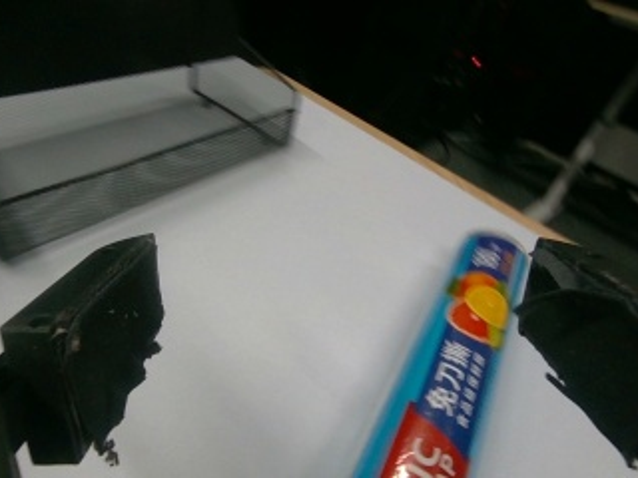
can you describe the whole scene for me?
a white tabletop with a wood-coloured edge has a long blue box or tube on it, printed with fruit and white chinese characters, and a dark mesh basket or tray sits toward the back left. two black gripper fingers reach in from the left and right sides. the background past the table is dark and blurry, with a small red light.
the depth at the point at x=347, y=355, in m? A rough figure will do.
Its depth is about 0.31 meters.
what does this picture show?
it shows a robot gripper's view of a white table with a colourful blue package and a dark mesh tray on it.
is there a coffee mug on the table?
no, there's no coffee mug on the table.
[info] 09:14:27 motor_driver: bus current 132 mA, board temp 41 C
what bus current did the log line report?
the log line reported a bus current of 132 mA.
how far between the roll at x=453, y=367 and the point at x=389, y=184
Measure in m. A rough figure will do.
Looks like 0.28 meters.
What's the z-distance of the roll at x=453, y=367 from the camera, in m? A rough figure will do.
Looks like 0.25 meters.
